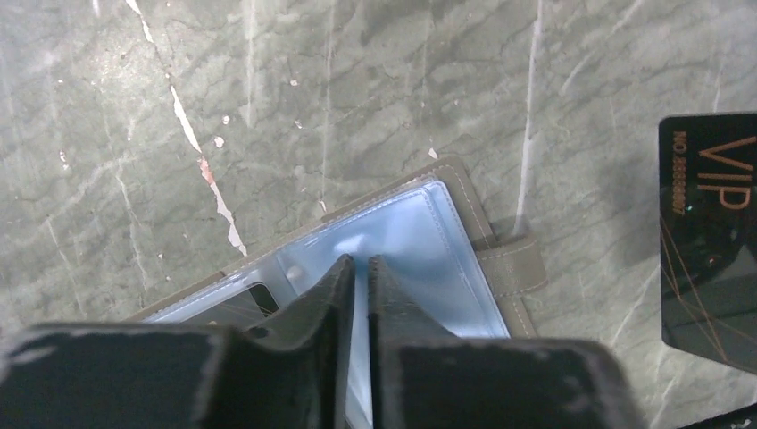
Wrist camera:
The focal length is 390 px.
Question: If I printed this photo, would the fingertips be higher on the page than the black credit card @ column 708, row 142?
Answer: No.

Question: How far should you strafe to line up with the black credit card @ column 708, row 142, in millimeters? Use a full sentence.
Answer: Measured left/right from the fingertips, the black credit card @ column 708, row 142 sits 87 mm right.

